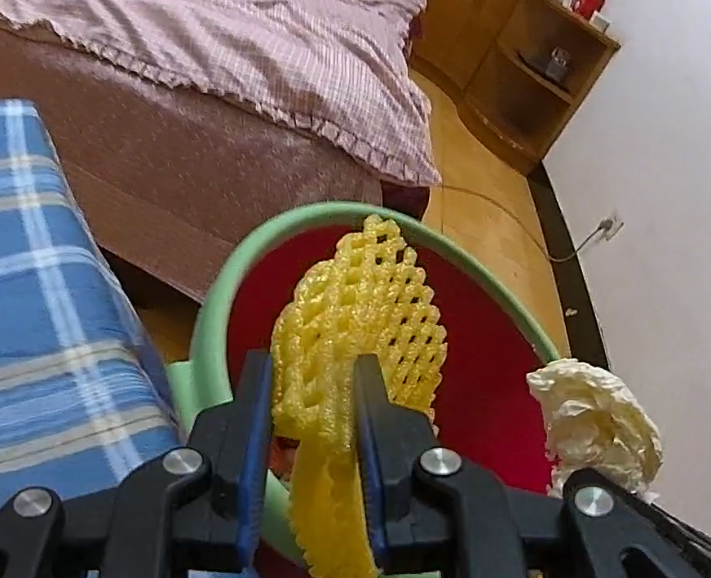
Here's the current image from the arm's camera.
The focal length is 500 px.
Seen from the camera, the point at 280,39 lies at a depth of 675 millimeters.
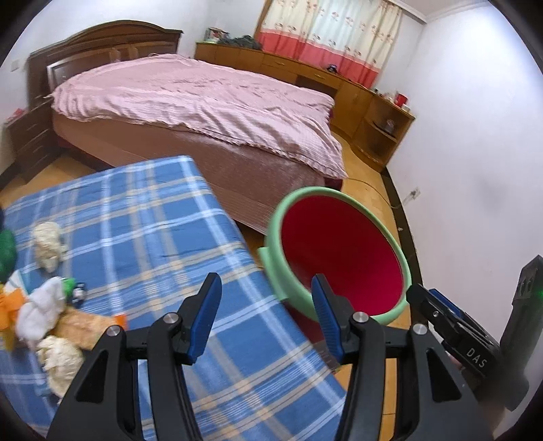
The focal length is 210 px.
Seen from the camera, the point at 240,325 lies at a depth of 199 millimeters.
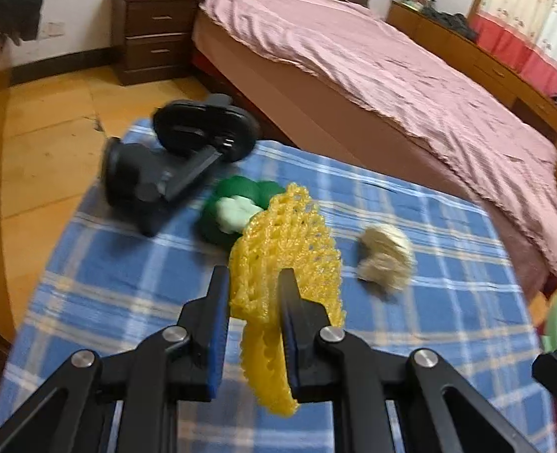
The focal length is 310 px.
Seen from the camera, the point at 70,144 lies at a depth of 1009 millimeters.
